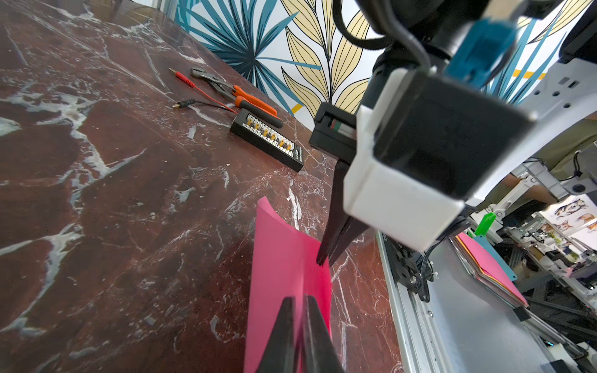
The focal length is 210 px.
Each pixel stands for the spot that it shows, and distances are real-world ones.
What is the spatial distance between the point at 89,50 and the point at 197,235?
299 millimetres

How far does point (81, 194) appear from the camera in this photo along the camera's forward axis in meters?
0.166

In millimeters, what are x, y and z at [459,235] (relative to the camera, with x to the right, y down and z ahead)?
(516, 150, 665)

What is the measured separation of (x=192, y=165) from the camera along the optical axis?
0.256 meters

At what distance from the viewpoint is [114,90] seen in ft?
0.858

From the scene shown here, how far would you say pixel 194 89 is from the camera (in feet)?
1.256

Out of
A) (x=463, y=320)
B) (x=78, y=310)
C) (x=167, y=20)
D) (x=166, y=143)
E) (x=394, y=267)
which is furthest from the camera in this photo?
(x=167, y=20)

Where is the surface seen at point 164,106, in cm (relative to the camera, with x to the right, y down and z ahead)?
(-19.1, -10.6, 29.9)

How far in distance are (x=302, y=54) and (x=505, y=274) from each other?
904mm

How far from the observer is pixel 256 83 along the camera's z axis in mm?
652

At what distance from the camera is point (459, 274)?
0.536 metres

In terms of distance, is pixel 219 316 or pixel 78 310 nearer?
pixel 78 310

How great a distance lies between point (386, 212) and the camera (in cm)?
6.8

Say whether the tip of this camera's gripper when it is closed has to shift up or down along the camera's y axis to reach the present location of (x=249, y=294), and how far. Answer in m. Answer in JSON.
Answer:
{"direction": "down", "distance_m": 0.043}

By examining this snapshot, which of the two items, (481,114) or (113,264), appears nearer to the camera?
(481,114)

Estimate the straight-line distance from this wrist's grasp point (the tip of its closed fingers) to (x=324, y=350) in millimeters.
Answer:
32

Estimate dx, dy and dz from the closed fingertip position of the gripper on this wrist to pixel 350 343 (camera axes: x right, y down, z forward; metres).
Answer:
(0.056, 0.106, 0.126)

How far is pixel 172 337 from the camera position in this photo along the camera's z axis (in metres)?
0.141

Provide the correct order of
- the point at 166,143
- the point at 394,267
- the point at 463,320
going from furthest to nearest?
the point at 463,320 > the point at 394,267 > the point at 166,143

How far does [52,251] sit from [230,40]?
647 mm

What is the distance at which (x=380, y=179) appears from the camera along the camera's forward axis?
6.4cm

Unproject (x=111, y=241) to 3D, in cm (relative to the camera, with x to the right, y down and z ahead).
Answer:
(-14.0, 3.9, 15.7)

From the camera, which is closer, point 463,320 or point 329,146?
point 329,146

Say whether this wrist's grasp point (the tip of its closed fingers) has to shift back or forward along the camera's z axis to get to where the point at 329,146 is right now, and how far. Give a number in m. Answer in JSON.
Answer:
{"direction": "forward", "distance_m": 0.042}

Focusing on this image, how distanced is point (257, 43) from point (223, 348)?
669mm

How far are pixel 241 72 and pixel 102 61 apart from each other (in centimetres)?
40.8

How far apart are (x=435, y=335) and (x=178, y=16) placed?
923 millimetres
